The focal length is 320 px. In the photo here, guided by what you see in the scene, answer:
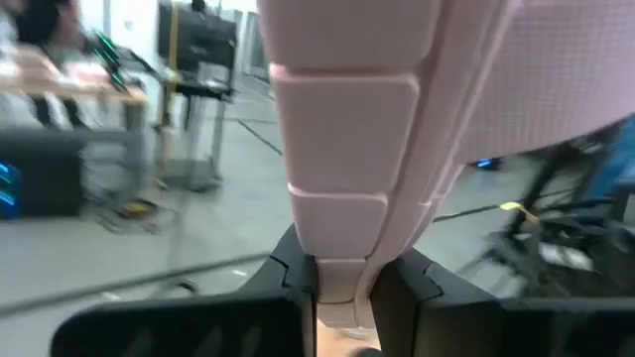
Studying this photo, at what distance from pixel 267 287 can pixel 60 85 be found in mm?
2646

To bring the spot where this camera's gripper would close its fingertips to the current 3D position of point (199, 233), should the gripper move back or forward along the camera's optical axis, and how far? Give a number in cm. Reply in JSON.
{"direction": "forward", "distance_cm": 224.6}

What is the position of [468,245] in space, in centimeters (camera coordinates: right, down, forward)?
(144.6, 62.3, 310.0)

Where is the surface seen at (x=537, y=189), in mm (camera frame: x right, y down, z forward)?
(724, 29, 1060)

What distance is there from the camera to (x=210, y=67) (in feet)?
8.513

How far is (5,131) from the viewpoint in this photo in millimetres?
1962

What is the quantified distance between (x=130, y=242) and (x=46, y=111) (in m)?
1.333

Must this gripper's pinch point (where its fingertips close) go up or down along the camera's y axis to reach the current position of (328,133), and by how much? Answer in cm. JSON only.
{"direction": "up", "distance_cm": 2.7}

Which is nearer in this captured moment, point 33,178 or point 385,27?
point 385,27

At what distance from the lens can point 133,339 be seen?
3.6cm

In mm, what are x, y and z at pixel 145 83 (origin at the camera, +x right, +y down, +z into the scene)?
(-1452, -812, 2650)

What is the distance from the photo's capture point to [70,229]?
81.72 inches

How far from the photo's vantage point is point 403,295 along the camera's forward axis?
0.217 ft

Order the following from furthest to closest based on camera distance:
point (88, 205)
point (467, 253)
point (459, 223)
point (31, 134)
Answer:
1. point (459, 223)
2. point (467, 253)
3. point (88, 205)
4. point (31, 134)

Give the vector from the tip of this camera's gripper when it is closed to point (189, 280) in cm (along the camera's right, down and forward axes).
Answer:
(-78.1, 56.4, 177.4)

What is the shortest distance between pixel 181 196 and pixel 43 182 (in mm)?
927

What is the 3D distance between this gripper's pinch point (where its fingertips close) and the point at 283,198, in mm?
3073

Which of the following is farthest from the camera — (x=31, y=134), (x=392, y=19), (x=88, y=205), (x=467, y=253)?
(x=467, y=253)

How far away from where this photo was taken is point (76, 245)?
1.959 metres

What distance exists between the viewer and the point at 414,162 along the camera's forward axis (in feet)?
0.191

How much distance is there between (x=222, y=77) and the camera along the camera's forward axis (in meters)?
2.668

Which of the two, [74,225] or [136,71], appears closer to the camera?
[74,225]

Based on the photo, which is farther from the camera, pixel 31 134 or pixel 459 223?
pixel 459 223

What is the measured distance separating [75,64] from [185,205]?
133.0cm

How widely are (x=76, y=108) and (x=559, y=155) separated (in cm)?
301.2

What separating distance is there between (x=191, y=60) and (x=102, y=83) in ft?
2.135

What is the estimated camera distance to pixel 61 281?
1700mm
